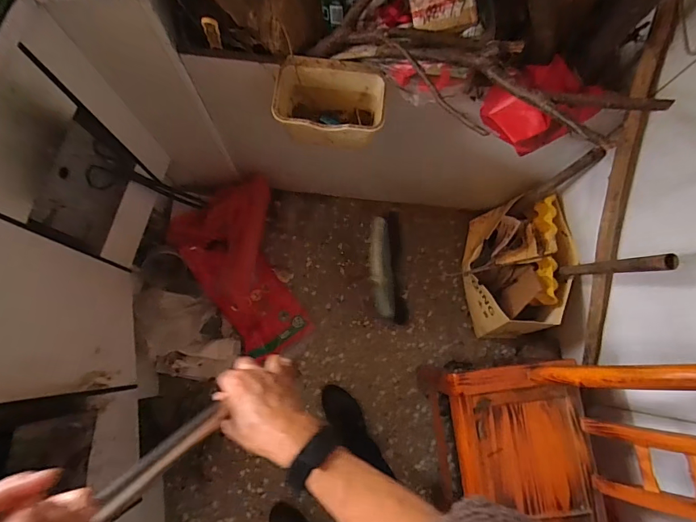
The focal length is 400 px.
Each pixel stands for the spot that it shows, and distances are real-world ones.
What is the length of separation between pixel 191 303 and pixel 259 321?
8.16 inches

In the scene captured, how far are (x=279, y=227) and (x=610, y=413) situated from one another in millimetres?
1043

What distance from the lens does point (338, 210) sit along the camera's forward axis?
4.411 ft

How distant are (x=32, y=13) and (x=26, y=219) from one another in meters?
0.322

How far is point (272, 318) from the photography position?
123.0cm

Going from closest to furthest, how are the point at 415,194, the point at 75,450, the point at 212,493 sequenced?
the point at 75,450 → the point at 212,493 → the point at 415,194

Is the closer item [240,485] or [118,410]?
[118,410]

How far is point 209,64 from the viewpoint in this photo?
1.045 m

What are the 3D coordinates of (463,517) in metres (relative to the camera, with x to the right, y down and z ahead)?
(0.081, 0.179, 0.280)

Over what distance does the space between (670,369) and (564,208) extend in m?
0.516

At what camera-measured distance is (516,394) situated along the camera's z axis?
34.17 inches

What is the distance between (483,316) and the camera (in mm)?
1107

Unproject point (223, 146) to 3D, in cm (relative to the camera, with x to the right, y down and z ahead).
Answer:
(-36.4, -33.4, 117.3)

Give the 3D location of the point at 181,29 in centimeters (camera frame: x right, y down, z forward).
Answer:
(-30.8, -42.9, 74.4)

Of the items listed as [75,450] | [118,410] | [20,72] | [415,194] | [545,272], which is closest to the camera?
[20,72]

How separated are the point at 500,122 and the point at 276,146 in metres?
0.745

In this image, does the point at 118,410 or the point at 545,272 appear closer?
the point at 118,410

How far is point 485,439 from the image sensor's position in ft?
2.773

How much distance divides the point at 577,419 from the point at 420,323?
0.500 meters

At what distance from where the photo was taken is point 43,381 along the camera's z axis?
0.674m

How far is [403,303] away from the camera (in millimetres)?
1243

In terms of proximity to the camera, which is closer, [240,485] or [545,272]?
[545,272]

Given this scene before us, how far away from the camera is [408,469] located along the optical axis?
1.150 m
